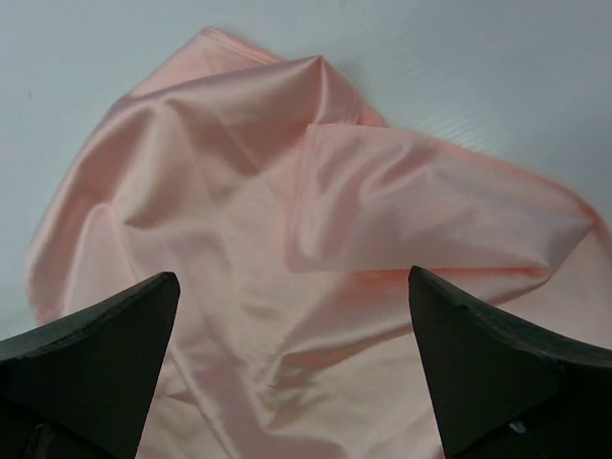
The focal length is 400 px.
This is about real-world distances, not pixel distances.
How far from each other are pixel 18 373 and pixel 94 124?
292 millimetres

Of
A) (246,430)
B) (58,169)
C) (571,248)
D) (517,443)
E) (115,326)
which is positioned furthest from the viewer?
(58,169)

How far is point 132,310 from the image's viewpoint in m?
0.11

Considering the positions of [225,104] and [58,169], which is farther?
[58,169]

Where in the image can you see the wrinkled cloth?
(284, 215)

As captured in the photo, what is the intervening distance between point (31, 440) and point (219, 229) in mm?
219

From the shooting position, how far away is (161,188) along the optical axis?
285 millimetres

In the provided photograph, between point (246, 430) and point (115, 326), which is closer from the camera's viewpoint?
point (115, 326)

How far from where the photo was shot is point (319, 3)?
26.7cm

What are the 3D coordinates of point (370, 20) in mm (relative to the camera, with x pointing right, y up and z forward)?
(42, 136, 259)

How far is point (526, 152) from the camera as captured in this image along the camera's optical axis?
24.0 cm

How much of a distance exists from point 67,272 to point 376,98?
0.27m

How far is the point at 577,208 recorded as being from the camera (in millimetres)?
232

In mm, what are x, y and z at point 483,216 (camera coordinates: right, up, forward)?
(105, 8, 235)

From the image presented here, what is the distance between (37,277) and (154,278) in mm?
251

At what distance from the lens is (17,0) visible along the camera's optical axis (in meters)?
0.33

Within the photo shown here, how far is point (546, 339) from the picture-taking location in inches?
3.21

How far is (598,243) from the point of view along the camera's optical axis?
23.2cm
